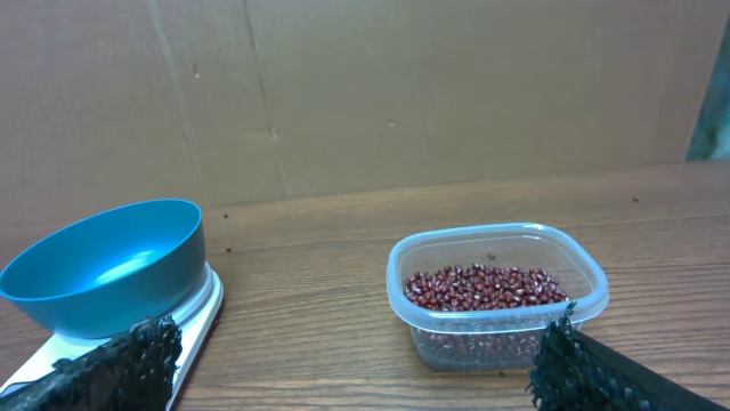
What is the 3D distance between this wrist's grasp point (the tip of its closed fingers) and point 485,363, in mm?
230

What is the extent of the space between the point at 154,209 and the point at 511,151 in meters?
0.52

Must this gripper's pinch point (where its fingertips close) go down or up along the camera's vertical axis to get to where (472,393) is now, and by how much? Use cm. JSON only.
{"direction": "down", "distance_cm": 10.7}

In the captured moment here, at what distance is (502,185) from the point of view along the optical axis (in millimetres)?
590

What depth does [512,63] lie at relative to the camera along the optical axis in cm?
54.2

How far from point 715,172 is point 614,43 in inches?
9.70

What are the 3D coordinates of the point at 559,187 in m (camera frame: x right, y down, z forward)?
(0.302, -0.025, 0.563)

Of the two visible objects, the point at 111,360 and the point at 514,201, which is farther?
the point at 514,201

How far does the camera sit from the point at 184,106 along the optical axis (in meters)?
0.59

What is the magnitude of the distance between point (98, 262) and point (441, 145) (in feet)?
1.60

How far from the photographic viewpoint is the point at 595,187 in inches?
21.58

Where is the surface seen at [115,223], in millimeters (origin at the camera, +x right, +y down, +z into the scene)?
(-276, 22, 412)

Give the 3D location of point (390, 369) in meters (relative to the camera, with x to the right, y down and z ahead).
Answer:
(0.024, 0.136, 0.303)

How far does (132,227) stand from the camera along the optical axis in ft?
1.37

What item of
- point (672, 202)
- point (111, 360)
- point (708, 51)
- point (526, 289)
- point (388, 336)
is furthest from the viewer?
point (708, 51)

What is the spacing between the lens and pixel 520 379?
0.919 ft

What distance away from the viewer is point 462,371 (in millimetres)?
292

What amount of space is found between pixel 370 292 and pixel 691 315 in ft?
0.94

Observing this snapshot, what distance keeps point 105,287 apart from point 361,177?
412mm

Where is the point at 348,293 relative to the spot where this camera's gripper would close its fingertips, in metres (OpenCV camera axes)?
(-0.014, 0.062, 0.303)

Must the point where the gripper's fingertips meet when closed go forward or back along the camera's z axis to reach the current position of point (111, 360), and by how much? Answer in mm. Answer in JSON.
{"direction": "back", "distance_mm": 25}

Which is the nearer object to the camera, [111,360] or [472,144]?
[111,360]

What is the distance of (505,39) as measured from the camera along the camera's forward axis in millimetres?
529

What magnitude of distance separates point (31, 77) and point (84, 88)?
81 millimetres

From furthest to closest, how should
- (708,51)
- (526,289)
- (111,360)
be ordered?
(708,51) → (526,289) → (111,360)

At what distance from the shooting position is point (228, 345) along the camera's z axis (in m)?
0.35

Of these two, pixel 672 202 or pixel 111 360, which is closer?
pixel 111 360
